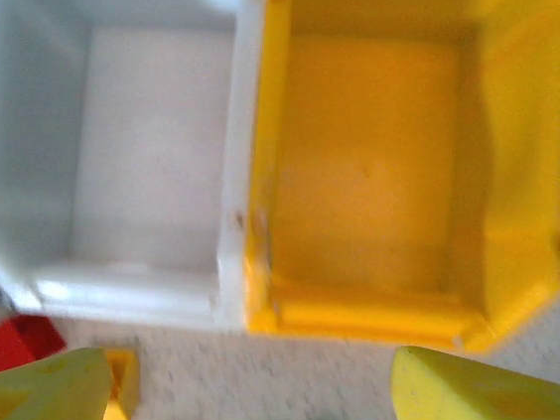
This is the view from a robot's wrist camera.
1. teleop check: sideways distance from claw to the yellow bin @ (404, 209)? Report lengths in inches. Count right as positive.
+3.5
2. teleop check: sideways distance from claw to the white container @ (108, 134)? Report lengths in inches. Use signs: + is right.
-3.3
3. How far up or down in the gripper frame must the TCP shift to be aligned with the white container? Report lengths in inches. Positive means up.
+0.7
4. Determine if the end effector, advanced 10 inches along its pointing direction, would still be short of the yellow bin. Reply YES or NO.
NO
5. Distance from the jaw tips to the white container along the approach axis? Report lengths in inches.
6.5
